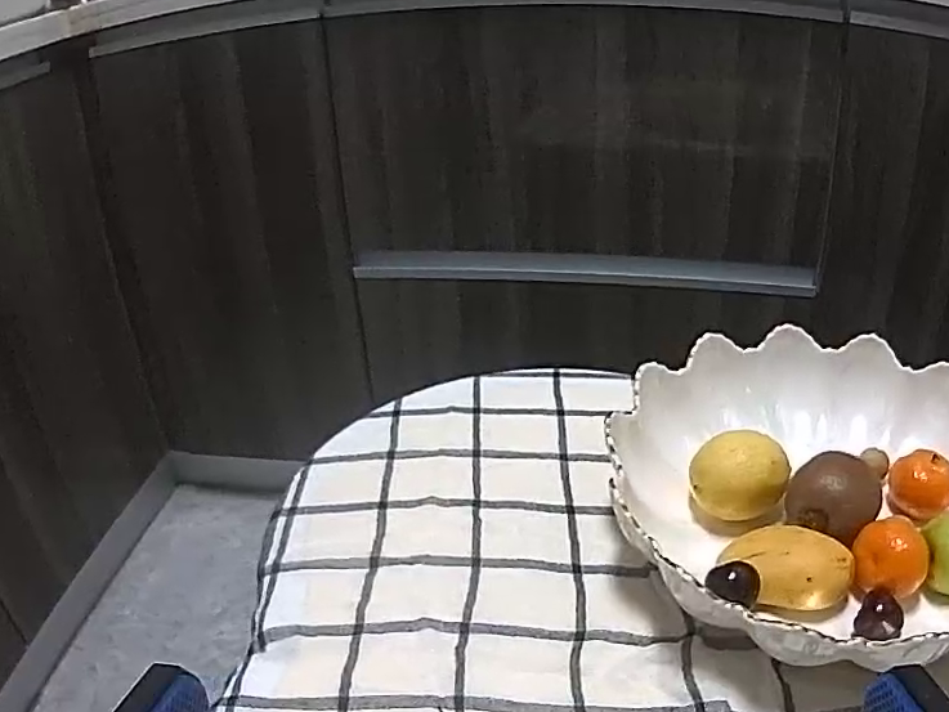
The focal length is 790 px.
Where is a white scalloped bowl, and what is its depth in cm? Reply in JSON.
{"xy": [828, 371], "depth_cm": 54.2}
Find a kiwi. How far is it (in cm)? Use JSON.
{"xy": [831, 491], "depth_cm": 43.2}
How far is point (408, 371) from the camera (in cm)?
108.4
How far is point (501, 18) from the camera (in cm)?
78.9
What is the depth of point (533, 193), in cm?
91.4
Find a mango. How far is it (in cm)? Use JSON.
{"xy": [787, 567], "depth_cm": 40.4}
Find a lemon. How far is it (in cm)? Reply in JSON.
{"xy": [735, 474], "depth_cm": 44.8}
